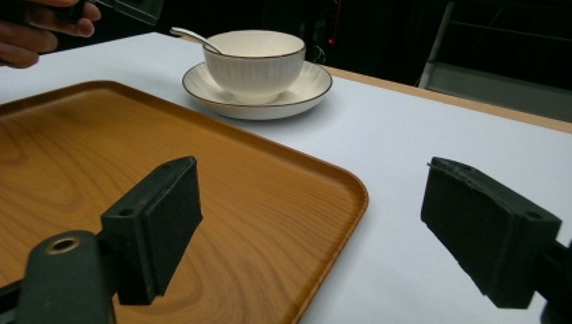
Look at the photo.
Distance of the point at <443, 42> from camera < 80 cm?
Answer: no
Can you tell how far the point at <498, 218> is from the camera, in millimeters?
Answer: 72 mm
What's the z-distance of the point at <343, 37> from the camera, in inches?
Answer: 70.1 in
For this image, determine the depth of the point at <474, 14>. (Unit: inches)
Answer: 57.1 in
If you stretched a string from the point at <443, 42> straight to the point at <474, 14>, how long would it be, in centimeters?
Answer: 17.5 cm
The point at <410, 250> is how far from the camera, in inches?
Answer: 8.0 in
